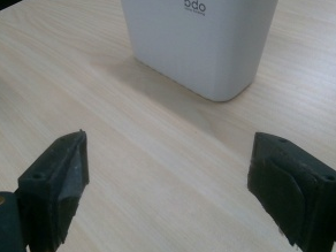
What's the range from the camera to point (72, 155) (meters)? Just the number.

0.079

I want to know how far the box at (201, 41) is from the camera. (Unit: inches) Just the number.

8.3

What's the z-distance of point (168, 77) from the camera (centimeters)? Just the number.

28.1

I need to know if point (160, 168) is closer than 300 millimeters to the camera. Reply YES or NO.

YES

